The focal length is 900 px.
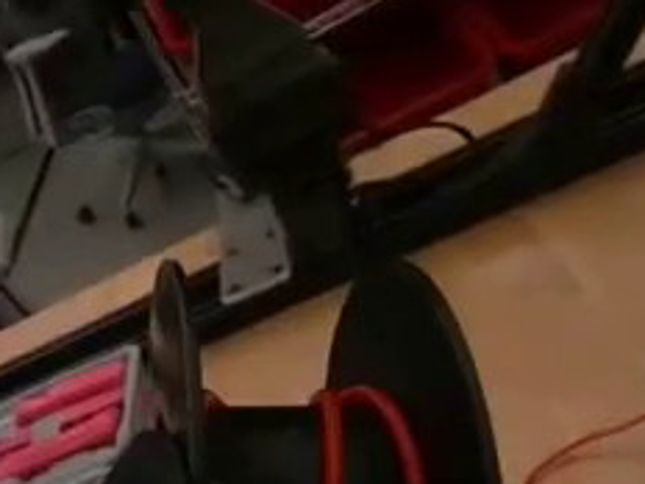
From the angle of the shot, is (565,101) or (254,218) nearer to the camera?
(565,101)

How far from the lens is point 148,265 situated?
770mm

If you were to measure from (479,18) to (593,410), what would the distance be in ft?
5.577

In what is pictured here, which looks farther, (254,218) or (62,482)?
(254,218)

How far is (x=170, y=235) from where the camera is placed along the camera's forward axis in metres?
2.897

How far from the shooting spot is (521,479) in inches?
16.06

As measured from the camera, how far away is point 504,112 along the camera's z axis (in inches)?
27.41

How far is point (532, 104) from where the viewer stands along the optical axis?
685 mm

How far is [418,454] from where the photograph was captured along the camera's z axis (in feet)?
0.430

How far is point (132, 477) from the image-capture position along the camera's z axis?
0.087m

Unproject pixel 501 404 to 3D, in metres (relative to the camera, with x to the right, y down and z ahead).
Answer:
(0.083, 0.079, 0.453)

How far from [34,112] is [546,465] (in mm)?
2996

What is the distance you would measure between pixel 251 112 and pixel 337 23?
4.807 ft

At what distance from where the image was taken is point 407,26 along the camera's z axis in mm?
2051

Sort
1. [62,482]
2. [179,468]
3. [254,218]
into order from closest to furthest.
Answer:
1. [179,468]
2. [62,482]
3. [254,218]

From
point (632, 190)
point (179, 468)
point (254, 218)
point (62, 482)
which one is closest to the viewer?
point (179, 468)

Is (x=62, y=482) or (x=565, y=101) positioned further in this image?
(x=565, y=101)

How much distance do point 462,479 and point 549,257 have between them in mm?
430

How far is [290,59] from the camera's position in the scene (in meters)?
0.537

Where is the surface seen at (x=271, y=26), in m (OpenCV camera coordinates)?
(-0.033, -0.126, 0.546)

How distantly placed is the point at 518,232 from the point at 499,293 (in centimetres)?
6.0

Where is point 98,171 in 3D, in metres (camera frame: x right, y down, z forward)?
(-0.939, -0.302, 3.715)

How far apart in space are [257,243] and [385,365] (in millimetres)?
509
